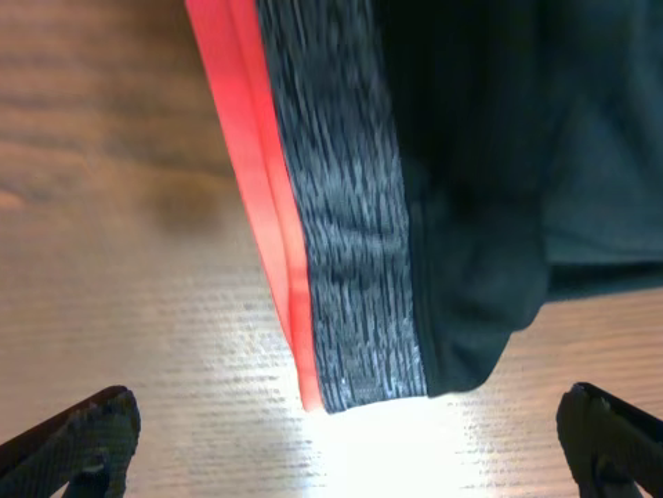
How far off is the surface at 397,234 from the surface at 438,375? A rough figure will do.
The distance from the surface at 438,375 to the surface at 397,234 is 6 centimetres.
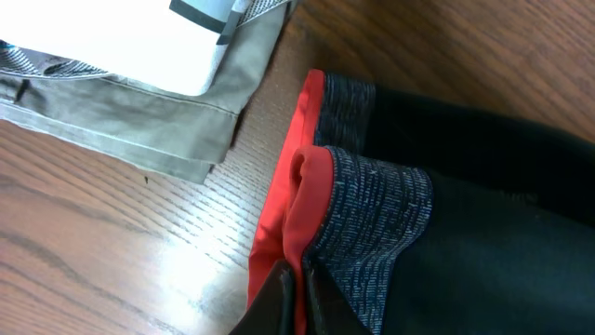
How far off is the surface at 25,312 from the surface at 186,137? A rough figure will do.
The distance from the surface at 186,137 to the surface at 25,312 is 21 centimetres.
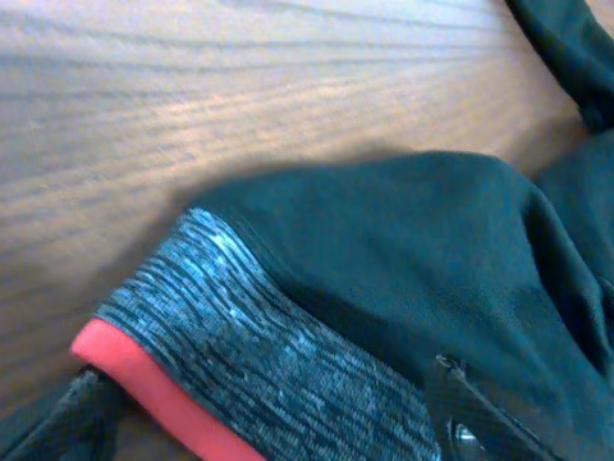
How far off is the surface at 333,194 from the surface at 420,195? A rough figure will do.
The distance from the surface at 420,195 to the surface at 333,194 is 4 centimetres.
